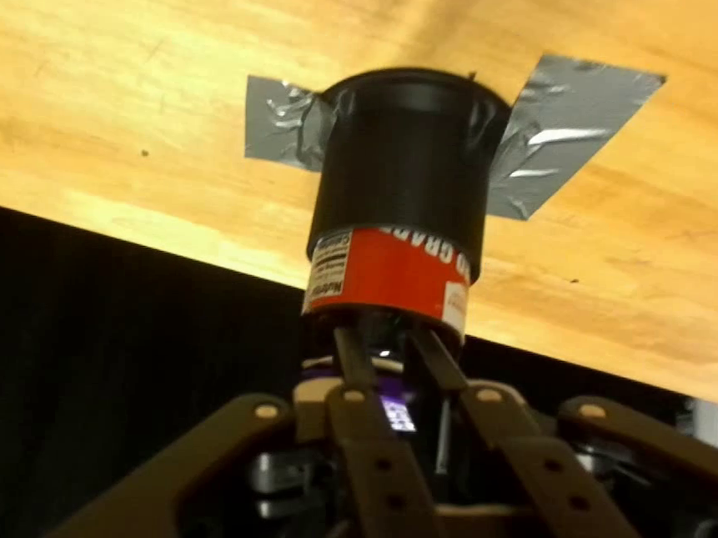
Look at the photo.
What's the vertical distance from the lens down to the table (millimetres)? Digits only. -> 182
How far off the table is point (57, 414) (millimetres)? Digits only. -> 134
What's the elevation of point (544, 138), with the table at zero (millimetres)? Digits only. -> 0
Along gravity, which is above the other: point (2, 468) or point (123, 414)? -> point (2, 468)
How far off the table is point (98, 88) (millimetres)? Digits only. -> 0
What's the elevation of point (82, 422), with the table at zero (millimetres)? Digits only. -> 137
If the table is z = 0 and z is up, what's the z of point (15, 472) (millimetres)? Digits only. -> 191
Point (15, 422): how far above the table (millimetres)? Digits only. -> 149
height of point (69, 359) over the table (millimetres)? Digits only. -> 82
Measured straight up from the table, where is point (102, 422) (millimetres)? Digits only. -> 132
